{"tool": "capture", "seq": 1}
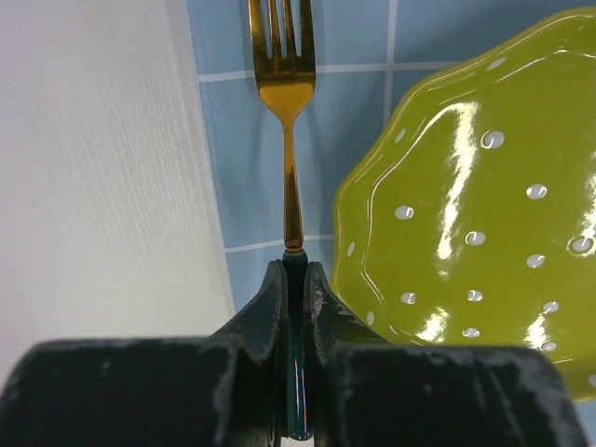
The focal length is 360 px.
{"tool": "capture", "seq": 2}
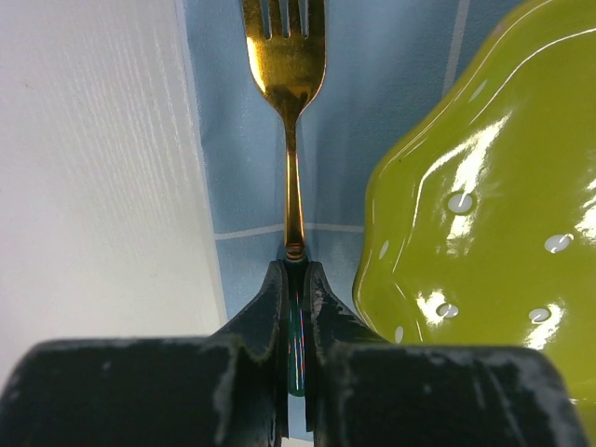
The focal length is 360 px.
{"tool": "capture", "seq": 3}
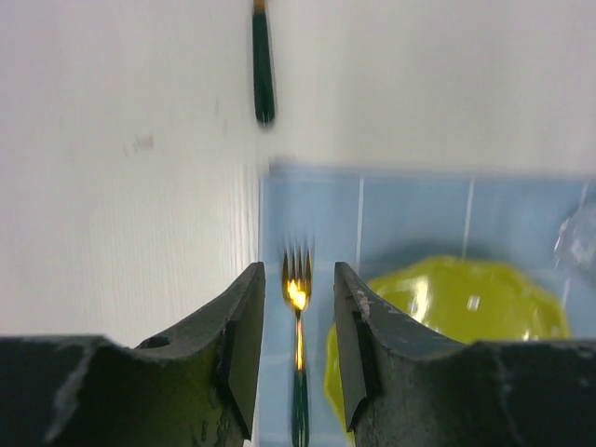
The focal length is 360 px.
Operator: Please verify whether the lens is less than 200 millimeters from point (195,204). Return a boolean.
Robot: false
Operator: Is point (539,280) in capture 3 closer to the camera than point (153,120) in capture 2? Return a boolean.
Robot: false
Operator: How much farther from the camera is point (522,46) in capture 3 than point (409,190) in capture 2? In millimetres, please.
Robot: 137 millimeters
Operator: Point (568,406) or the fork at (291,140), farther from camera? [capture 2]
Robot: the fork at (291,140)
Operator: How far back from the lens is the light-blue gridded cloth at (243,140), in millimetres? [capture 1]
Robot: 171 millimeters
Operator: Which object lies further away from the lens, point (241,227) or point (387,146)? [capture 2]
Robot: point (241,227)
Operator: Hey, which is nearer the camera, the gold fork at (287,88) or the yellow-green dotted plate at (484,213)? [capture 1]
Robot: the gold fork
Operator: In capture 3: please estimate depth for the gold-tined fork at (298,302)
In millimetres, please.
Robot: 302 millimeters
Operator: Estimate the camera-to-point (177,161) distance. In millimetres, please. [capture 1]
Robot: 182 millimeters
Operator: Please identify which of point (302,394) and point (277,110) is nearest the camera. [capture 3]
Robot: point (277,110)
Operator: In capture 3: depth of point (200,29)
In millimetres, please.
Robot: 266 millimeters
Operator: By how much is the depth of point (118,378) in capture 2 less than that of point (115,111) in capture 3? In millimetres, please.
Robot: 250 millimeters
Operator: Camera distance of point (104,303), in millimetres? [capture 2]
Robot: 190 millimeters
